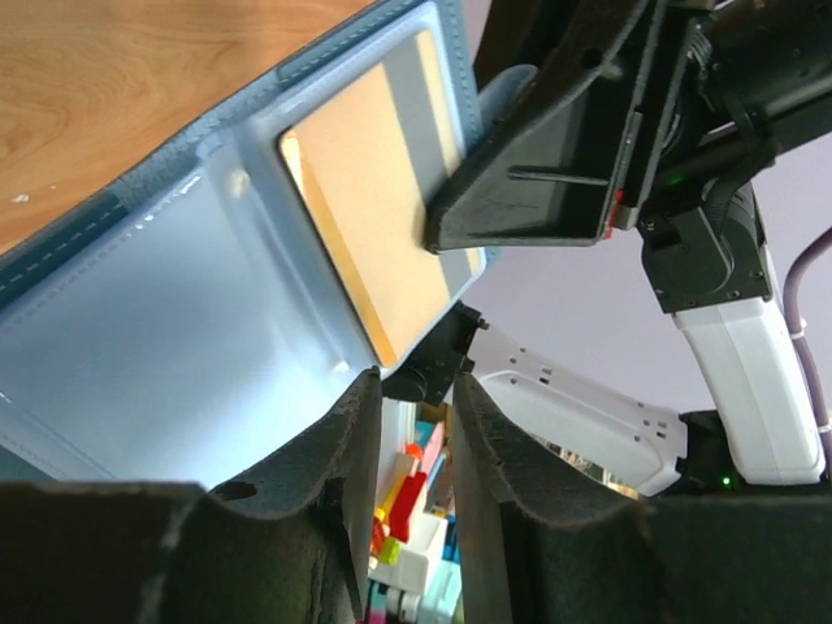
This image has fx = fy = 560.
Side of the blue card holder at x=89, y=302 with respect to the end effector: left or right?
Left
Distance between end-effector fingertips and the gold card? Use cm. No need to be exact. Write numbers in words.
Six centimetres
